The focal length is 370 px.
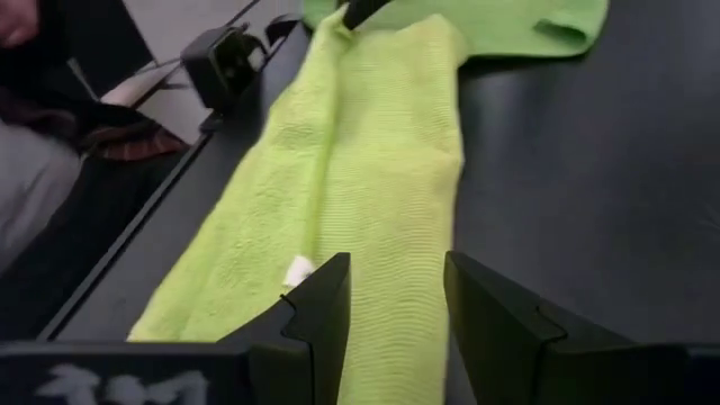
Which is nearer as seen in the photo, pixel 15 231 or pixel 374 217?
pixel 374 217

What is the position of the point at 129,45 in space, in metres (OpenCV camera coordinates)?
(-1.426, -0.967, 2.211)

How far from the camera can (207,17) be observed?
9.215ft

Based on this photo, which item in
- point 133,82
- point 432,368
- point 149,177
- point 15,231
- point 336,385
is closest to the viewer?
point 336,385

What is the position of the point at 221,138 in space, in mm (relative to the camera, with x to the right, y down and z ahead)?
(-103, -47, 265)

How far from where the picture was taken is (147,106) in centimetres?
199.0

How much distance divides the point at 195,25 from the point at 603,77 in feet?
10.248

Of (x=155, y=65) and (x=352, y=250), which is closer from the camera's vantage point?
(x=352, y=250)

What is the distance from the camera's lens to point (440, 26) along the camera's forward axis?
0.967 ft

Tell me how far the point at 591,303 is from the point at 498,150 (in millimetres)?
104

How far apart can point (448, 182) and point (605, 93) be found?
14.5 cm

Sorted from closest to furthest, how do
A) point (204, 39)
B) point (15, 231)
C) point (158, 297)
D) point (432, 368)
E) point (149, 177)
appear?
point (432, 368), point (158, 297), point (204, 39), point (15, 231), point (149, 177)

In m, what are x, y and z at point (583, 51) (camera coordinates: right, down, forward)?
(0.175, -0.119, 0.283)

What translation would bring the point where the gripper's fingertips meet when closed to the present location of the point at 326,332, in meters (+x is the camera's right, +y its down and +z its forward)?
(-0.017, 0.007, -0.039)

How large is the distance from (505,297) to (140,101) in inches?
95.72

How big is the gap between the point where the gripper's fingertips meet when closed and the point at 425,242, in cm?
7.0

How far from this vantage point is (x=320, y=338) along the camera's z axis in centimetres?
6.4

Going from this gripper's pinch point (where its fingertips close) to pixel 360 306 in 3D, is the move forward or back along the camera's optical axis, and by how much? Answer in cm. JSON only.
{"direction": "forward", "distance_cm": 4.8}

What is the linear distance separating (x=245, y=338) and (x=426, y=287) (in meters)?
0.114

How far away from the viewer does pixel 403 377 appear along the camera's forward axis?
13.7 cm

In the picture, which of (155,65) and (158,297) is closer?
(158,297)

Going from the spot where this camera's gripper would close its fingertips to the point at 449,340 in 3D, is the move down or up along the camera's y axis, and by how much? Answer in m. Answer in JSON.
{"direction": "down", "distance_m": 0.037}

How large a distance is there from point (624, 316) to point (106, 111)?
789 mm

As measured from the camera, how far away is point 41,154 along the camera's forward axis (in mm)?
508

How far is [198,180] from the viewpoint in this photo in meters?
0.235

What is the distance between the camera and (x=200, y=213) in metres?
0.213

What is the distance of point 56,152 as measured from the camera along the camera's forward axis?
53.0cm
